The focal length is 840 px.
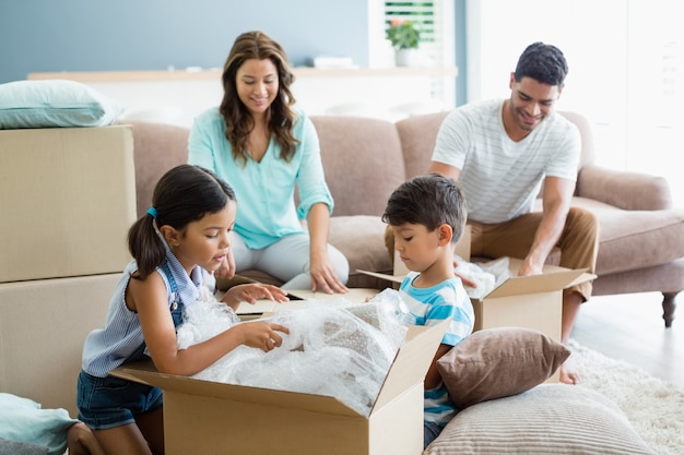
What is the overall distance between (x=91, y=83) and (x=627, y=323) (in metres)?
3.89

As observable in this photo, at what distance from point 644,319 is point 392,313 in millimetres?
2365

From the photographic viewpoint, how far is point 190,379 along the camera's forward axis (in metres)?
1.38

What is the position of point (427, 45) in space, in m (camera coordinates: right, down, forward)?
(0.77, -1.63, 7.50)

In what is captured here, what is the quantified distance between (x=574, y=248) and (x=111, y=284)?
157 cm

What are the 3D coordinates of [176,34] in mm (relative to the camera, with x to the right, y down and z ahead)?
(-1305, -1524, 6621)

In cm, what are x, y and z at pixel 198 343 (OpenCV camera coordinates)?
(-27, 22, 160)

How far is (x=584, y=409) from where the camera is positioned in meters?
1.69

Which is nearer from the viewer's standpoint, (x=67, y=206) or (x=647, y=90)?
(x=67, y=206)

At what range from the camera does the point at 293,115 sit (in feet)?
9.30

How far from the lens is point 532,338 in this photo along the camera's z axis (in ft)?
5.91

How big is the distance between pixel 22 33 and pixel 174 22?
1129mm

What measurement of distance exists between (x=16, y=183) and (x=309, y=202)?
966mm

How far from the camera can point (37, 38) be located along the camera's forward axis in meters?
6.30

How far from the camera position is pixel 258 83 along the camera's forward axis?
2.69 metres

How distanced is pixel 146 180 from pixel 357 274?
3.12 feet

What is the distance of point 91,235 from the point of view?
229 cm

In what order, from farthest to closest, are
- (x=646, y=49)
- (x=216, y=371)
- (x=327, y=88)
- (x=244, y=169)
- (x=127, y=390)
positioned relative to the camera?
1. (x=327, y=88)
2. (x=646, y=49)
3. (x=244, y=169)
4. (x=127, y=390)
5. (x=216, y=371)

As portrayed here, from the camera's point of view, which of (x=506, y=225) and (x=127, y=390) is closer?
(x=127, y=390)

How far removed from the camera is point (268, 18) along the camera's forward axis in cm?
684

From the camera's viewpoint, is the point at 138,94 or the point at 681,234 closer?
the point at 681,234

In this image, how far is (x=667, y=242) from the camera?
10.7 feet

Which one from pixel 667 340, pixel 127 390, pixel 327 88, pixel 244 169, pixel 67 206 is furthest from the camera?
pixel 327 88
